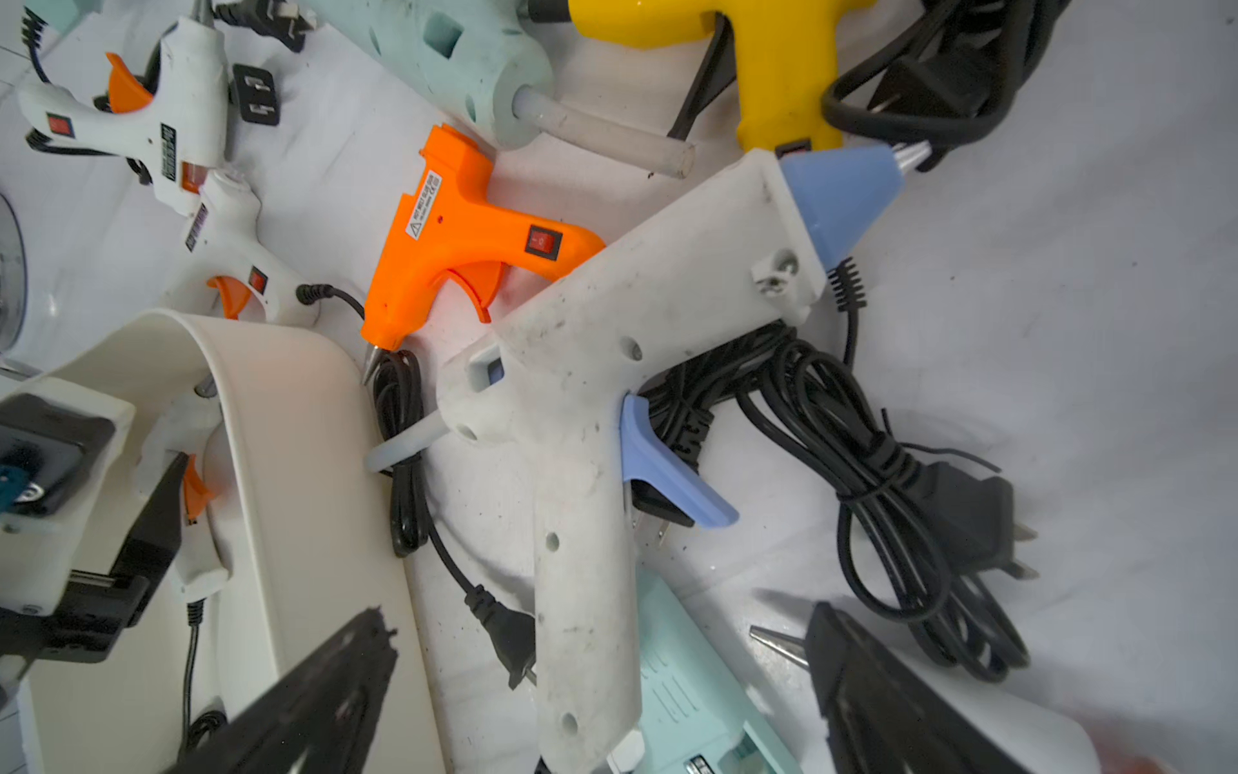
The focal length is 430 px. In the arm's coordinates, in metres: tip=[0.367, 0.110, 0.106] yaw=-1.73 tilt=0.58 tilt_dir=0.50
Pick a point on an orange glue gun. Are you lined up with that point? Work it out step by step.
Orange glue gun: at (453, 237)
Where the gripper would land: (684, 527)
Error right in the image ≈ -0.100 m
Error up in the image ≈ 0.111 m
Image right, in the arm's axes = (cos(yaw), sin(yaw)) = (cos(-1.73), sin(-1.73)) = (-0.159, -0.987)
Image up, in the arm's axes = (-sin(yaw), cos(yaw)) = (0.987, -0.159)
Move = error right × image right + error up × image up = -0.100 × (-0.159, -0.987) + 0.111 × (0.987, -0.159) = (0.125, 0.081) m
New position = tip + move = (0.367, 0.110) + (0.125, 0.081) = (0.492, 0.191) m
Length of the move = √(0.125² + 0.081²) = 0.149 m
Lined up (within 0.02 m)? 0.149 ≥ 0.02, so no
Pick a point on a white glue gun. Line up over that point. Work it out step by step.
White glue gun: at (229, 267)
Where the gripper would land: (684, 527)
Error right in the image ≈ -0.272 m
Error up in the image ≈ 0.114 m
Image right, in the arm's axes = (cos(yaw), sin(yaw)) = (cos(-1.73), sin(-1.73)) = (-0.159, -0.987)
Image up, in the arm's axes = (-sin(yaw), cos(yaw)) = (0.987, -0.159)
Move = error right × image right + error up × image up = -0.272 × (-0.159, -0.987) + 0.114 × (0.987, -0.159) = (0.156, 0.250) m
New position = tip + move = (0.367, 0.110) + (0.156, 0.250) = (0.523, 0.360) m
Length of the move = √(0.156² + 0.250²) = 0.295 m
Lined up before moving (within 0.02 m)? 0.295 ≥ 0.02, so no
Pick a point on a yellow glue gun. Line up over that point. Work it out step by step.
Yellow glue gun: at (776, 41)
Where the gripper would land: (684, 527)
Error right in the image ≈ 0.033 m
Error up in the image ≈ 0.150 m
Image right, in the arm's axes = (cos(yaw), sin(yaw)) = (cos(-1.73), sin(-1.73)) = (-0.159, -0.987)
Image up, in the arm's axes = (-sin(yaw), cos(yaw)) = (0.987, -0.159)
Move = error right × image right + error up × image up = 0.033 × (-0.159, -0.987) + 0.150 × (0.987, -0.159) = (0.143, -0.056) m
New position = tip + move = (0.367, 0.110) + (0.143, -0.056) = (0.510, 0.054) m
Length of the move = √(0.143² + (-0.056)²) = 0.154 m
Lined up before moving (within 0.02 m)? 0.154 ≥ 0.02, so no
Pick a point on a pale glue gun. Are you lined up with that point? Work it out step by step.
Pale glue gun: at (165, 130)
Where the gripper would land: (684, 527)
Error right in the image ≈ -0.307 m
Error up in the image ≈ 0.191 m
Image right, in the arm's axes = (cos(yaw), sin(yaw)) = (cos(-1.73), sin(-1.73)) = (-0.159, -0.987)
Image up, in the arm's axes = (-sin(yaw), cos(yaw)) = (0.987, -0.159)
Move = error right × image right + error up × image up = -0.307 × (-0.159, -0.987) + 0.191 × (0.987, -0.159) = (0.237, 0.273) m
New position = tip + move = (0.367, 0.110) + (0.237, 0.273) = (0.604, 0.383) m
Length of the move = √(0.237² + 0.273²) = 0.362 m
Lined up (within 0.02 m)? 0.362 ≥ 0.02, so no
